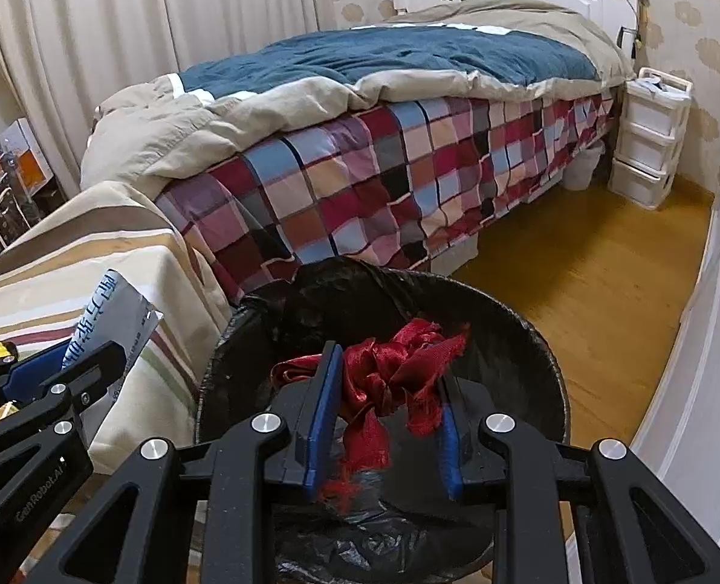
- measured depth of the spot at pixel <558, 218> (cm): 126.7
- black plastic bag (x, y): <530, 354>
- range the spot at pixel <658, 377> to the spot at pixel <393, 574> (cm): 94.7
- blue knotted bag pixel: No blue knotted bag visible.
